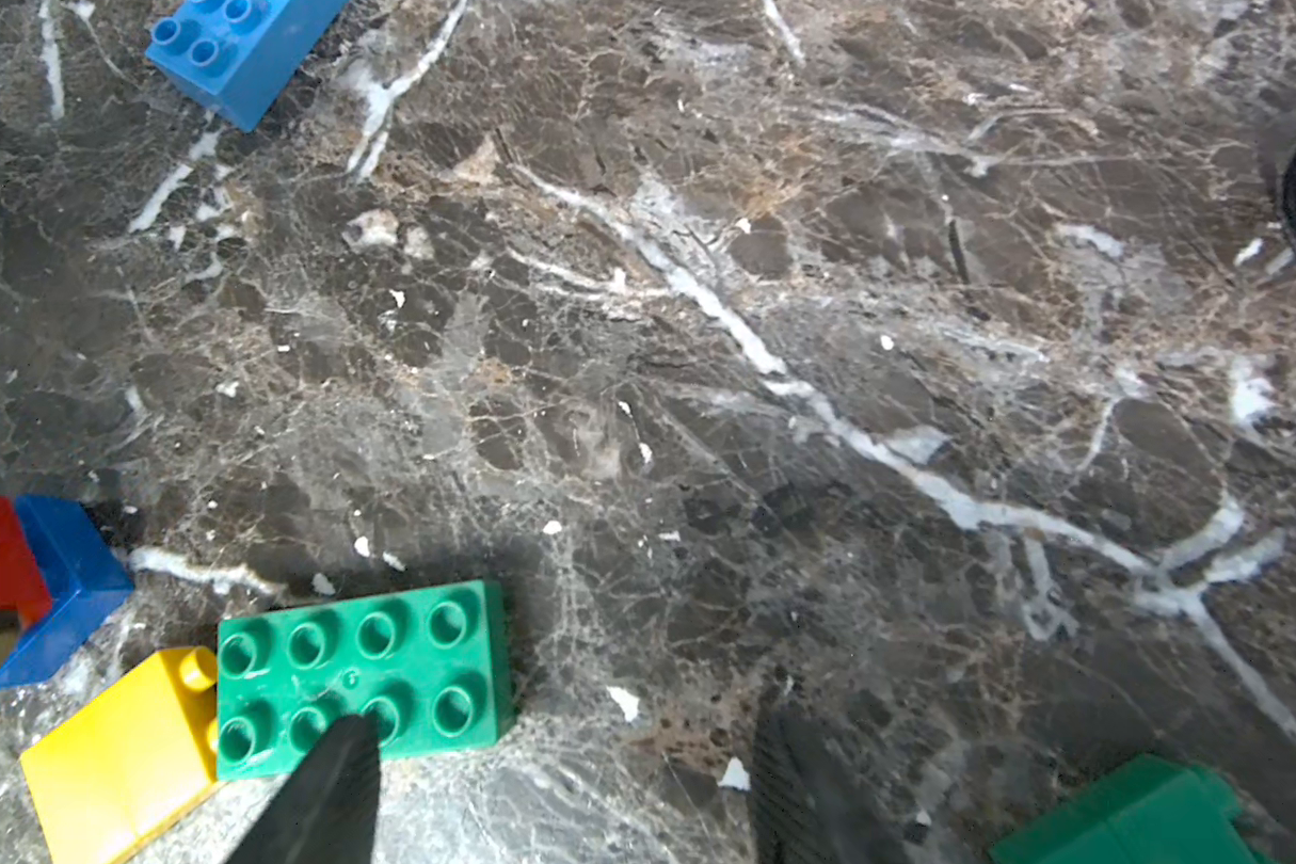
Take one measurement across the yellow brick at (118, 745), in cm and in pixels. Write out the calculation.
True span: about 3.3 cm
Edges: (88, 705), (175, 820)
Apparent span = sqrt((175 - 88)^2 + (820 - 705)^2) = 144 px
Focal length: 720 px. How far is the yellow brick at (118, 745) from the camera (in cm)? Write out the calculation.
Depth = focal length * true span / apparent span = 720 * 3.3 / 144 = 16.5 cm
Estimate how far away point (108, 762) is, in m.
0.17
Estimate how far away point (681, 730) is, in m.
0.17
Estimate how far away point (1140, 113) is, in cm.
19.2
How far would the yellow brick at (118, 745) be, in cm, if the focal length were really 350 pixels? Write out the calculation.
Depth = focal length * true span / apparent span = 350 * 3.3 / 144 = 8.0 cm
